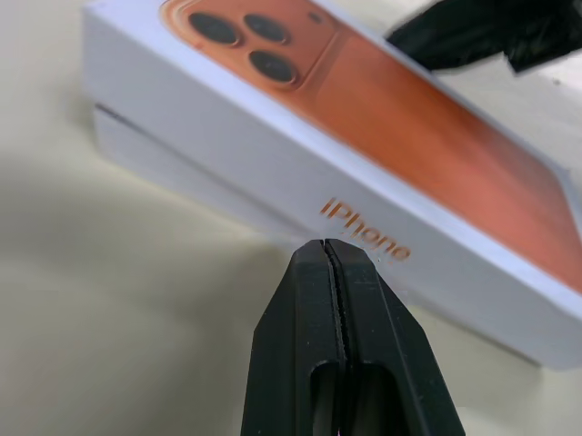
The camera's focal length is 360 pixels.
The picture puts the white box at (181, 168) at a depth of 10.3 cm.
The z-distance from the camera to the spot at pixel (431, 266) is 10.3 cm.
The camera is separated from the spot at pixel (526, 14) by 14.6 cm.
